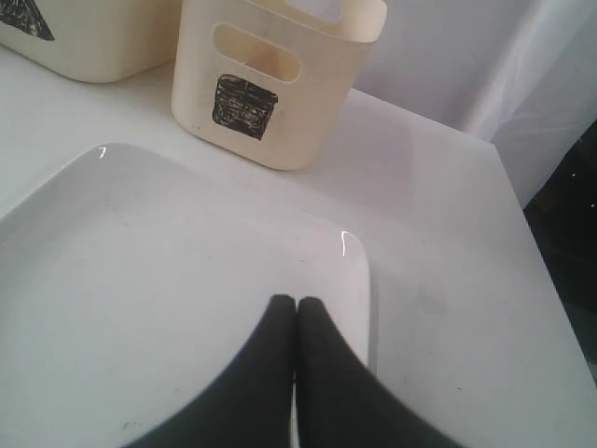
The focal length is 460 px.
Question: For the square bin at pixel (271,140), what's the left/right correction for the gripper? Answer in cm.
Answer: Left by 2.0 cm.

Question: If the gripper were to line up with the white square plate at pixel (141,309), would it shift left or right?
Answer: Left.

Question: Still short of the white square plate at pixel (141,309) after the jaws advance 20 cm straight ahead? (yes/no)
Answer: No.

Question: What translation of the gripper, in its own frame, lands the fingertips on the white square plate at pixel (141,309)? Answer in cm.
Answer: Left by 9.8 cm, down by 9.5 cm and forward by 15.6 cm.

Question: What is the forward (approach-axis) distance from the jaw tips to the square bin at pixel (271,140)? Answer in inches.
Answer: About 13.3 in.

